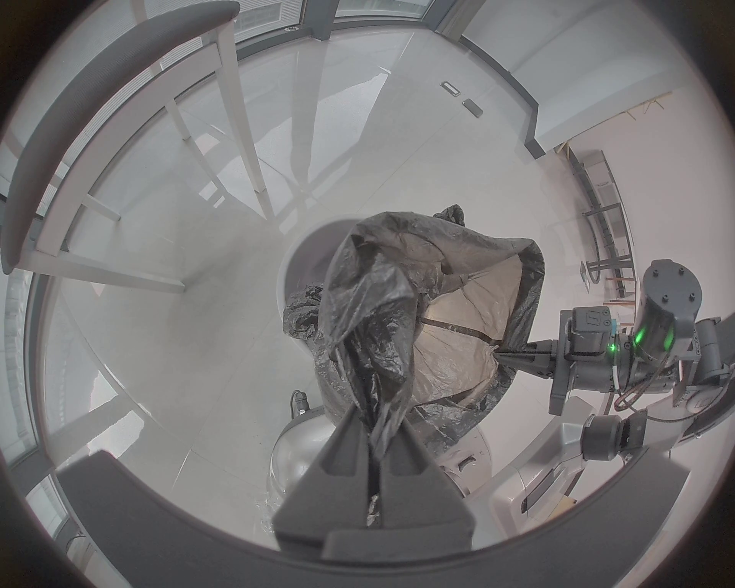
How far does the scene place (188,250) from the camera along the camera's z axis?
390 mm

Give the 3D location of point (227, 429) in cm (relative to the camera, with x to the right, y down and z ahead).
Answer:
(-37.0, 35.5, 39.2)

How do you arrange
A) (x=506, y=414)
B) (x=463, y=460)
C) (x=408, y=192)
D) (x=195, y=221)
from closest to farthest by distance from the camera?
(x=463, y=460) < (x=195, y=221) < (x=408, y=192) < (x=506, y=414)

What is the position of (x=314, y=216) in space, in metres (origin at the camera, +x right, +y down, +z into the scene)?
(-0.140, -0.207, 0.495)

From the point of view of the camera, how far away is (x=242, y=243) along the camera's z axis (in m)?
0.436

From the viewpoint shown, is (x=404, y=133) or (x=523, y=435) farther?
(x=523, y=435)

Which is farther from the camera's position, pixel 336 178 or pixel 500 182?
pixel 500 182

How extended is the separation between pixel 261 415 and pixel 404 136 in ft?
3.287

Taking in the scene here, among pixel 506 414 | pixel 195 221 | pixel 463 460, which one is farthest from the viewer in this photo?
pixel 506 414

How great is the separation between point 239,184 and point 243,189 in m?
0.021

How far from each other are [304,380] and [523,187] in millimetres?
1342

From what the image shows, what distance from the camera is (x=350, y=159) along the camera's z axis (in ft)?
1.748

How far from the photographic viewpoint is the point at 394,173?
575mm

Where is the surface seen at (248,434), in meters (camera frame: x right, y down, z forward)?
(-0.315, 0.369, 0.408)

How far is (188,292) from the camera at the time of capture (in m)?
0.387

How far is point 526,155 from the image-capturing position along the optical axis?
0.895 metres

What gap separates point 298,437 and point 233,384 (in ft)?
0.914

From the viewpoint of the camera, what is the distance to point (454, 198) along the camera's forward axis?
64.3 cm

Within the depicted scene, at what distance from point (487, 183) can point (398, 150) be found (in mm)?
439

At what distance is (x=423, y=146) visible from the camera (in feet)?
2.043

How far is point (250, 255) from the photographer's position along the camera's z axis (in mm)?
442

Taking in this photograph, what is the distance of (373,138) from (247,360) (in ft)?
2.520

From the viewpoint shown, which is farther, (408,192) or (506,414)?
(506,414)
